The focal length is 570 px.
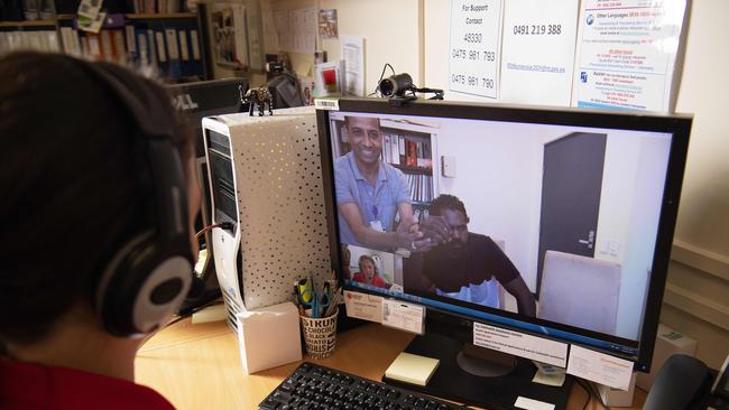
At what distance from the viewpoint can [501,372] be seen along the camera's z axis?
99 centimetres

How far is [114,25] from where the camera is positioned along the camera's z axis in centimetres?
326

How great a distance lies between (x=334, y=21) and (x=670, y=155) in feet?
4.60

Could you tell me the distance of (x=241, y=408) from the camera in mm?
941

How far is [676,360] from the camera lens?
0.79m

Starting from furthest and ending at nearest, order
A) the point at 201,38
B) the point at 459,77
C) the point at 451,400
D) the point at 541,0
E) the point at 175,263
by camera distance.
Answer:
the point at 201,38 → the point at 459,77 → the point at 541,0 → the point at 451,400 → the point at 175,263

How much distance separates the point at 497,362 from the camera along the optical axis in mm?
1015

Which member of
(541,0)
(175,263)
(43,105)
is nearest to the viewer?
(43,105)

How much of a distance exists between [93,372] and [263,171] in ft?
1.72

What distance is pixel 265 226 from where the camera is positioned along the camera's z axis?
1.07 meters

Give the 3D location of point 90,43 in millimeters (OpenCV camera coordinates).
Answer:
(-1560, -922, 3227)

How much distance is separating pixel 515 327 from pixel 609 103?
43 cm

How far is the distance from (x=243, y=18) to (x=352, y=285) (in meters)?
1.85

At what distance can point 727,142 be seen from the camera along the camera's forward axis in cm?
83

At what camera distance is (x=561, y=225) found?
0.81 m

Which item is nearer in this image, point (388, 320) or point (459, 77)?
point (388, 320)

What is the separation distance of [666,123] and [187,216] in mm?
567

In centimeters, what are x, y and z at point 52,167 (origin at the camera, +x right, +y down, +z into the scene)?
(-24, -3, 44)

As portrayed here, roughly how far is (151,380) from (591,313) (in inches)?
30.2

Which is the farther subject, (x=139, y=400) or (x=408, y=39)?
(x=408, y=39)

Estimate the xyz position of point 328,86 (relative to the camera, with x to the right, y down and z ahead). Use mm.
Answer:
(-122, -396, 1896)

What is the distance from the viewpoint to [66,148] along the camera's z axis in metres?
0.44
